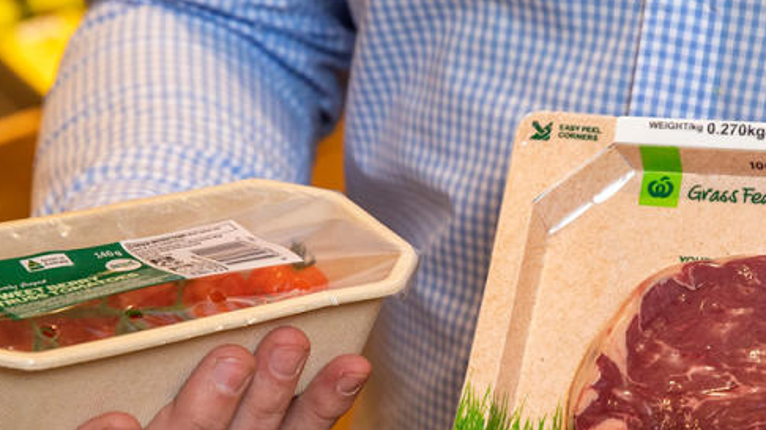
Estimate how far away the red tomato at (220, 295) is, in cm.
97.4
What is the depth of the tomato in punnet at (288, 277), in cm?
97.6
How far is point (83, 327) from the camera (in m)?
0.906
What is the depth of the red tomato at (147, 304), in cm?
94.5
